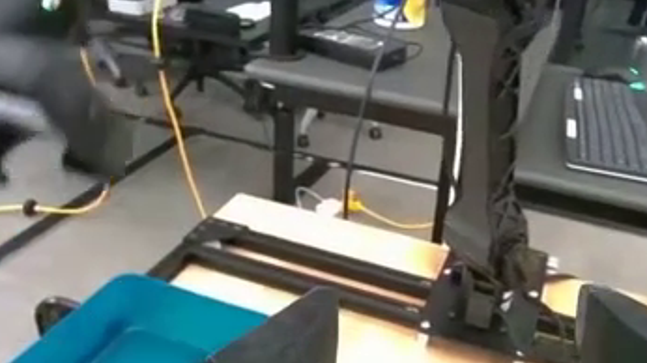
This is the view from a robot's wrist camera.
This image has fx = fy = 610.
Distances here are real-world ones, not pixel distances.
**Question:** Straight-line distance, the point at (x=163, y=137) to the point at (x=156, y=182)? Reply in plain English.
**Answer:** Around 46 centimeters, point to point.

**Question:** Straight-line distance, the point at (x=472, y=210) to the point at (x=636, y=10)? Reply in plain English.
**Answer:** Around 313 centimeters, point to point.

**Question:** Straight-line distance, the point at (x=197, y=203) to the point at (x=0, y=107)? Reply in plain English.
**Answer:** Around 241 centimeters, point to point.

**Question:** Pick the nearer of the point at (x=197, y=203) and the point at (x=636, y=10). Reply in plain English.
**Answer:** the point at (x=197, y=203)

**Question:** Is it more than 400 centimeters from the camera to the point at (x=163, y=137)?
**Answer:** no

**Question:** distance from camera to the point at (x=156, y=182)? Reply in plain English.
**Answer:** 275 centimeters, roughly.

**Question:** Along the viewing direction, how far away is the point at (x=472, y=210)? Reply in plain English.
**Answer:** 57 centimeters or so.

